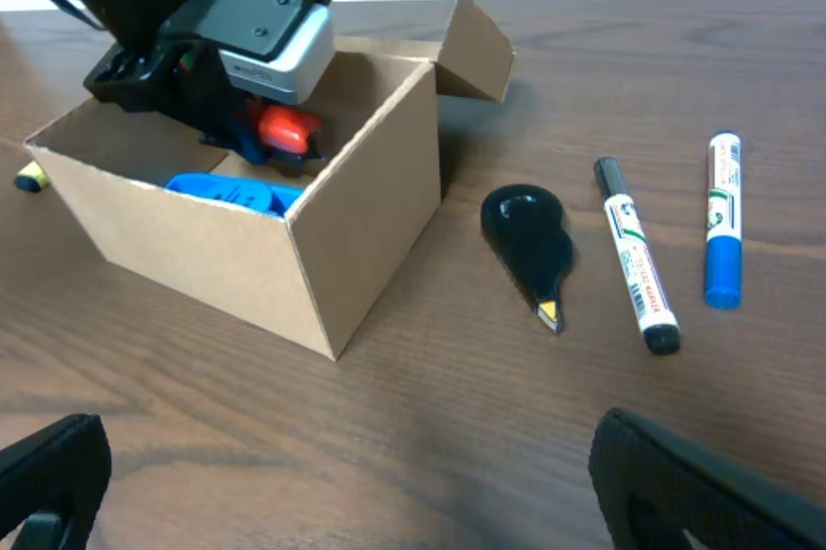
The gap between the jaw tips and the blue marker located at 724,145 is about 33.0 cm.
